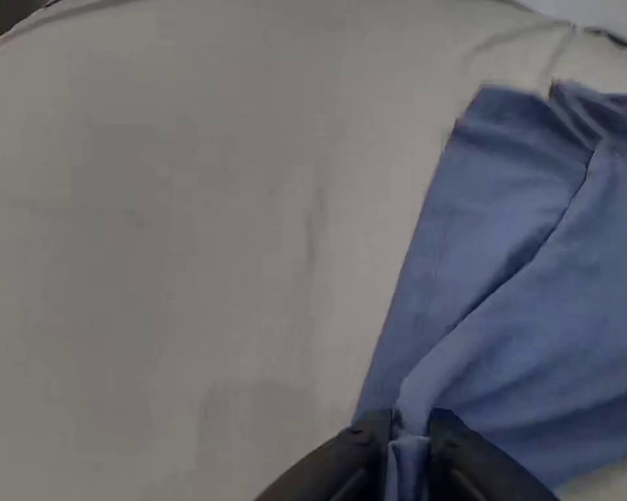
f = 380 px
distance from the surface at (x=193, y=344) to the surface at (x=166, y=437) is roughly 48 millimeters
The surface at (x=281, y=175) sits 260 millimeters from the camera.
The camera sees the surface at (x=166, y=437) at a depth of 151 millimeters.
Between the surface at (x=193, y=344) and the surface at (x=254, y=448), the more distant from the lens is the surface at (x=193, y=344).
